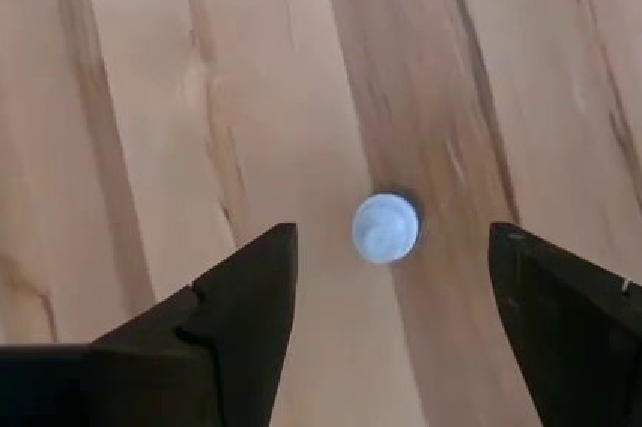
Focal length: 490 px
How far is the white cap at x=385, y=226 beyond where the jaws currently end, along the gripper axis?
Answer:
approximately 1.6 centimetres
